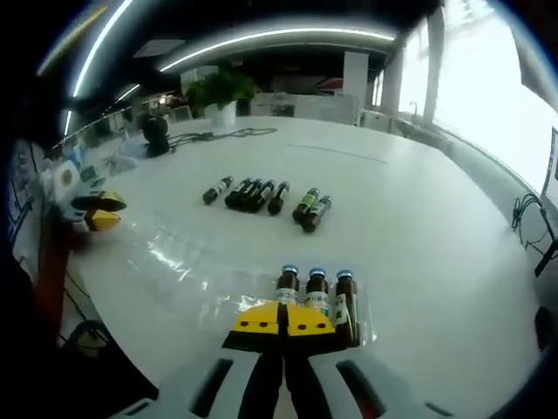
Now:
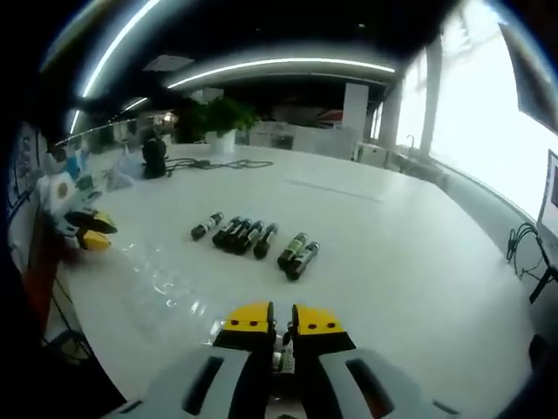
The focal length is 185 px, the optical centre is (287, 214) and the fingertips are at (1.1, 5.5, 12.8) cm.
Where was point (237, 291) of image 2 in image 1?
[254, 247]
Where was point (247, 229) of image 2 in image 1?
[259, 188]
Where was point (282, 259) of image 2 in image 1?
[297, 213]
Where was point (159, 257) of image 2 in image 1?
[172, 223]
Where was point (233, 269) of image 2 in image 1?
[248, 226]
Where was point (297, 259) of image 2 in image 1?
[312, 212]
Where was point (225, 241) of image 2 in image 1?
[238, 201]
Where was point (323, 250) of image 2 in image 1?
[334, 205]
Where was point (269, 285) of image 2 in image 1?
[286, 239]
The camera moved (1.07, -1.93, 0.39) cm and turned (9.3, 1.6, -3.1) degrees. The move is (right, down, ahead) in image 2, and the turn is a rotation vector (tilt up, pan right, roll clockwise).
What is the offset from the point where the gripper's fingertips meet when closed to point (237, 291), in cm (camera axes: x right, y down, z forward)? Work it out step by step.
Same point in image 1: (254, 247)
Lens distortion: too large to triangulate
Estimated depth ≈ 18.7 cm
Right of the camera ≈ -5.6 cm
Down from the camera ≈ 8.6 cm
From the fingertips = (right, down, depth) - fingertips = (-5.6, 8.6, 18.7) - (1.1, 5.5, 12.8) = (-6.7, 3.1, 5.9) cm
Between the fingers? no
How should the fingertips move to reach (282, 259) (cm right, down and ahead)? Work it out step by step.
Same point in image 1: (297, 213)
Lens distortion: too large to triangulate
Estimated depth ≈ 22.5 cm
Right of the camera ≈ -0.7 cm
Down from the camera ≈ 5.6 cm
From the fingertips = (right, down, depth) - fingertips = (-0.7, 5.6, 22.5) - (1.1, 5.5, 12.8) = (-1.8, 0.1, 9.7) cm
Between the fingers? no
